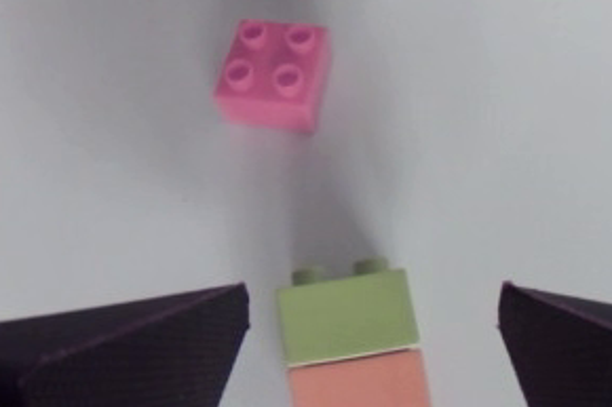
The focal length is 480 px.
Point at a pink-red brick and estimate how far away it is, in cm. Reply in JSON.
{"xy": [275, 74], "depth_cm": 14.2}
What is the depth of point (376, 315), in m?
0.109
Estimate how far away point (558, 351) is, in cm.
8.1
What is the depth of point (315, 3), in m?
0.181
